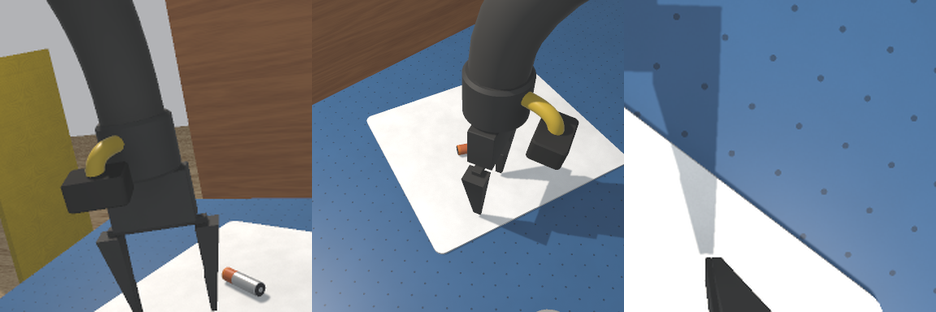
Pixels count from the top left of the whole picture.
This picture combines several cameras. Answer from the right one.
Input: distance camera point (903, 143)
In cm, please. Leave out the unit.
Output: 16.0
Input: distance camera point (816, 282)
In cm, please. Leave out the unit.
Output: 15.9
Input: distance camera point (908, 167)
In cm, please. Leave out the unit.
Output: 16.2
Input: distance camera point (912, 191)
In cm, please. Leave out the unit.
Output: 16.4
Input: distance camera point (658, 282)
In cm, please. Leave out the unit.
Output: 14.6
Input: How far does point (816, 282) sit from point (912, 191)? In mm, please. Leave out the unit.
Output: 47
